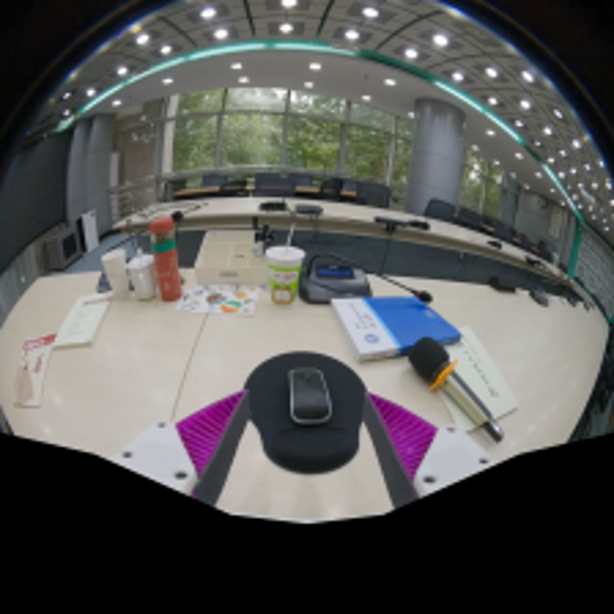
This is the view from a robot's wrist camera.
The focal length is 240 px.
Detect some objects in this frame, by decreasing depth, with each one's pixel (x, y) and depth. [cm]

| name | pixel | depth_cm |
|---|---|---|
| black microphone | [390, 223] | 168.8 |
| cardboard box | [226, 256] | 68.4 |
| paper sheet | [226, 300] | 60.7 |
| white paper cup | [119, 289] | 52.8 |
| white paper cup | [283, 261] | 52.7 |
| blue and white book | [376, 327] | 52.1 |
| white paper cup | [141, 269] | 50.6 |
| orange bottle | [163, 228] | 47.5 |
| paper sheet | [475, 365] | 44.6 |
| black microphone | [428, 357] | 39.7 |
| black mouse pad | [311, 450] | 28.6 |

